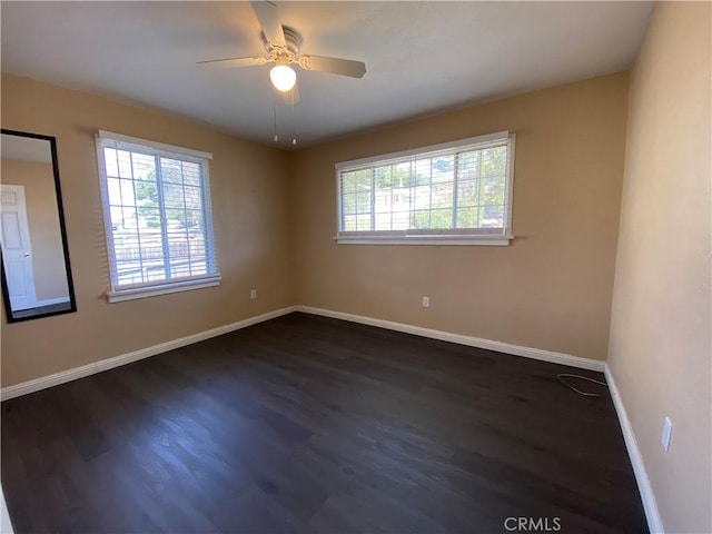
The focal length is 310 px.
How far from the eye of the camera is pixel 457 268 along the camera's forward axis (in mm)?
3277

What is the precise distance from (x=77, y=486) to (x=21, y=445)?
664 millimetres

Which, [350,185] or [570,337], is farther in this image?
[350,185]

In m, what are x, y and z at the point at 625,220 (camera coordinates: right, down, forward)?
(1.99, -0.34, 2.27)

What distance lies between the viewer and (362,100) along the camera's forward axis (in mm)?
2855

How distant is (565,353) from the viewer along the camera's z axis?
2783 millimetres

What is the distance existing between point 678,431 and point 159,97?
12.9 ft

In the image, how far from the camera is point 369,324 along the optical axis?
4.05 m

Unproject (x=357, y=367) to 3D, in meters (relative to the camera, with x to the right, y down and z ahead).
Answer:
(0.02, 0.93, 2.83)

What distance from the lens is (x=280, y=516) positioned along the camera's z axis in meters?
1.37

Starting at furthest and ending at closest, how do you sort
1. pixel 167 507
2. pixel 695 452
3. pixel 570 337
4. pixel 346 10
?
pixel 570 337 > pixel 346 10 > pixel 167 507 > pixel 695 452

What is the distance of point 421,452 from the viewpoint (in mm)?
1745

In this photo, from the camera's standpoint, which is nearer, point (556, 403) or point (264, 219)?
point (556, 403)

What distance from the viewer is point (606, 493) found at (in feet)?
4.76

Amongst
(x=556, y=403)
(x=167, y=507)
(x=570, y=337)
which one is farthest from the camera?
(x=570, y=337)

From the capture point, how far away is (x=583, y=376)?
2553 millimetres

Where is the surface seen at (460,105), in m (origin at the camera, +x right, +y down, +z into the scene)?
(1.01, -1.58, 2.99)

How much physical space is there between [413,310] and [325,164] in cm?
228

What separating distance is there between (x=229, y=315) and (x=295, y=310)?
1.09m

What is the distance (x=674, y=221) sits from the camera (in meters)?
1.31

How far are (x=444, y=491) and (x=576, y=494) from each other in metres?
0.61

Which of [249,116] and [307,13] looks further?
[249,116]

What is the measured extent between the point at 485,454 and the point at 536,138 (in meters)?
2.57
